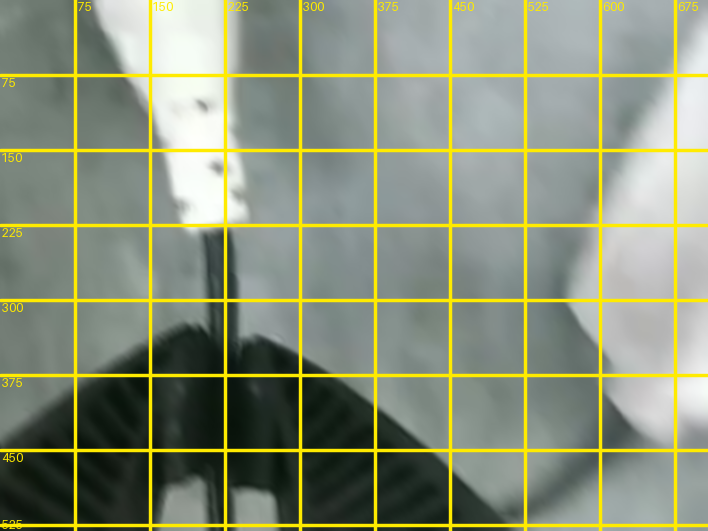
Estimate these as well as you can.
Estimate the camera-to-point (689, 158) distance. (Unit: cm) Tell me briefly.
Seen from the camera, point (689, 158) lies at a depth of 13.7 centimeters.
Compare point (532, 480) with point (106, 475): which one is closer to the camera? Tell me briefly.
Of point (106, 475) and point (532, 480), the one nearer the lens is point (106, 475).
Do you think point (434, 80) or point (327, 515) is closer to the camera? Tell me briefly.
Of the two, point (434, 80) and point (327, 515), the one nearest the camera is point (327, 515).
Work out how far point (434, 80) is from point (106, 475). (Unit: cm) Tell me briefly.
distance from point (434, 80) to point (106, 475) is roughly 6.7 centimeters
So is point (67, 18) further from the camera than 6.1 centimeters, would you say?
Yes.
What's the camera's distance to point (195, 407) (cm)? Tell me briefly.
The camera sees point (195, 407) at a depth of 11.8 centimeters.
